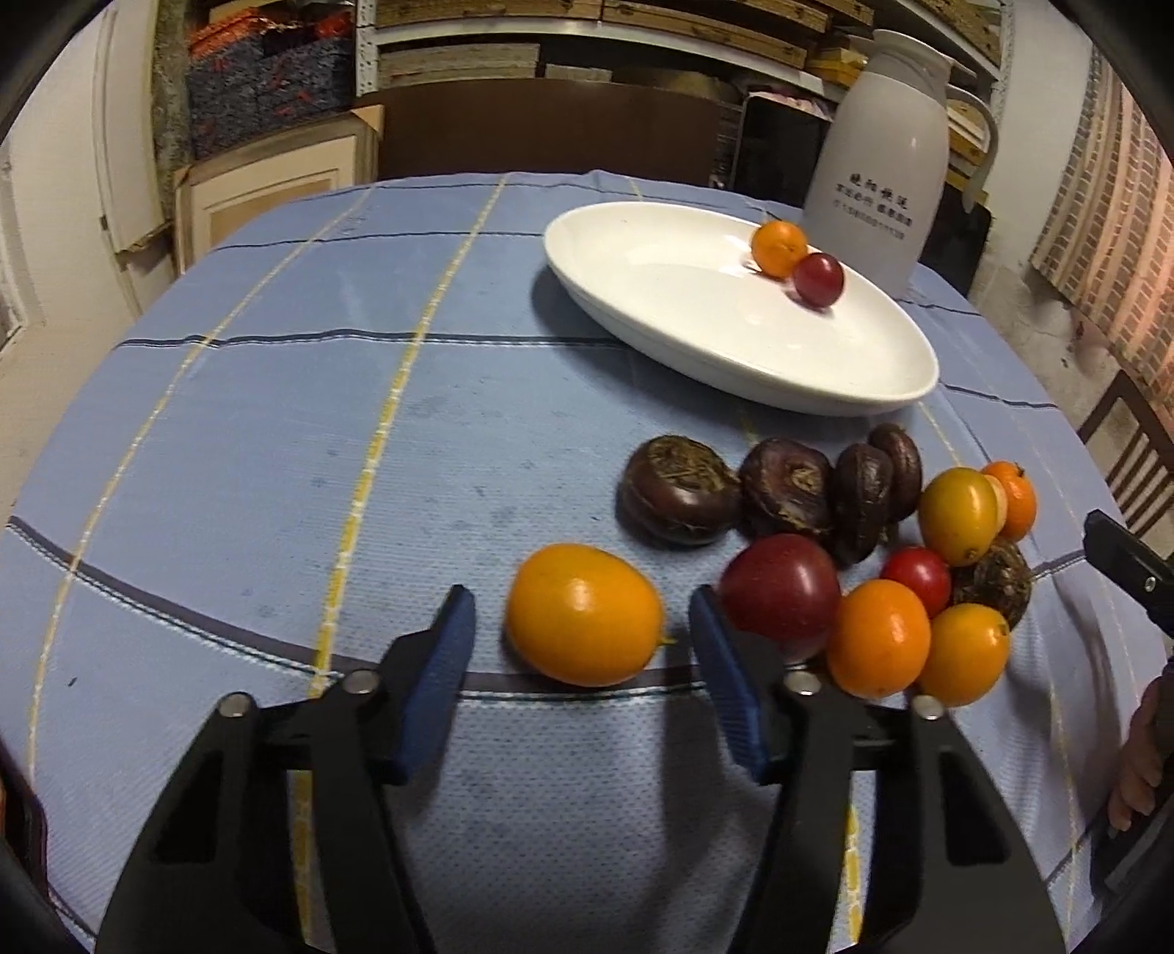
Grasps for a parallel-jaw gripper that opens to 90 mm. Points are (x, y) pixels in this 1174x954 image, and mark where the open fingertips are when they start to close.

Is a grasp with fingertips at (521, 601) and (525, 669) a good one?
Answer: No

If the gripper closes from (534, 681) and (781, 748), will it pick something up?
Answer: No

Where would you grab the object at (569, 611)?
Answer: [[464, 584], [699, 677]]

